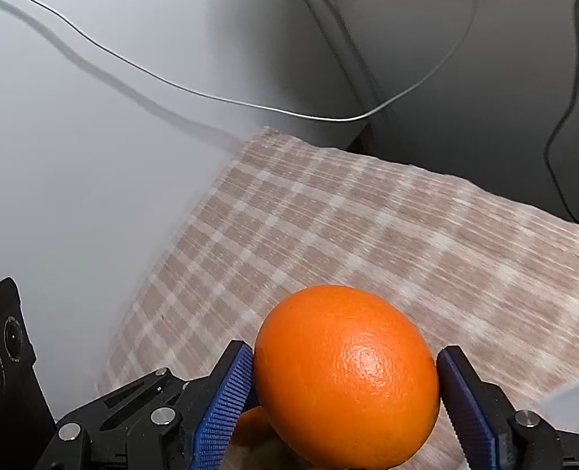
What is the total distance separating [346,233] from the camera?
0.252m

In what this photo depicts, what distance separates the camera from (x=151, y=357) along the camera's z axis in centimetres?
29.1

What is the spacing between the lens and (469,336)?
16.7cm

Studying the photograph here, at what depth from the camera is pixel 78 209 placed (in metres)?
0.295

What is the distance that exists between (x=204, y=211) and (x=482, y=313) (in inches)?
11.34

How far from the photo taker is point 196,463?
0.211 feet

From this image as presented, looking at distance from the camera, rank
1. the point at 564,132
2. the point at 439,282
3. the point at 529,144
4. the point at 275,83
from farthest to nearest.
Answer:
the point at 275,83 → the point at 529,144 → the point at 564,132 → the point at 439,282

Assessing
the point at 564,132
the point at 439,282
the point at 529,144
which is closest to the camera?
the point at 439,282

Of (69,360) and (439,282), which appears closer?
(439,282)

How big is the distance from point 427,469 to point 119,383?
0.299 meters

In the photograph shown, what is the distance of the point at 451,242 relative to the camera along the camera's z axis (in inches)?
7.93

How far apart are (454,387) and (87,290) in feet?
1.185

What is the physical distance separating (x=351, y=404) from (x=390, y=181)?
0.199m

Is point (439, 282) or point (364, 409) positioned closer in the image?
point (364, 409)

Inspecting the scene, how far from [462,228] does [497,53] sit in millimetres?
184

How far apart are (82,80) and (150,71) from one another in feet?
0.231

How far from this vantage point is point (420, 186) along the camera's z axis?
9.34 inches

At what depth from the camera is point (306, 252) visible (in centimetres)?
26.3

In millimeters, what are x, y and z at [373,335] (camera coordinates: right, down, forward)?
(25, 30, 96)

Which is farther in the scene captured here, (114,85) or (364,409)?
(114,85)

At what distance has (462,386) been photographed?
0.081 meters

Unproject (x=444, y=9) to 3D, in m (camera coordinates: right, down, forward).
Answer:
(0.131, -0.214, 0.242)

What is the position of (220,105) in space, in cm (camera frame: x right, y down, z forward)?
(-8.0, -14.4, 35.8)
